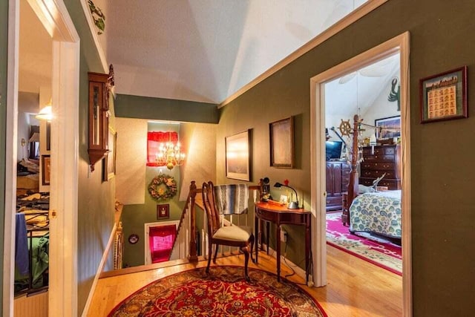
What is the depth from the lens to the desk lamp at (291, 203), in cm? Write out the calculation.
Edges: (279, 182), (297, 209)
Real span parallel to the image plane ≈ 35.3 cm
Apparent span = √((297 − 279)² + (209 − 182)²) = 32 px
Focal length ≈ 240 px
Distance from the camera = focal length × real span ÷ apparent span = 240 × 35.3 ÷ 32 = 264.8 cm
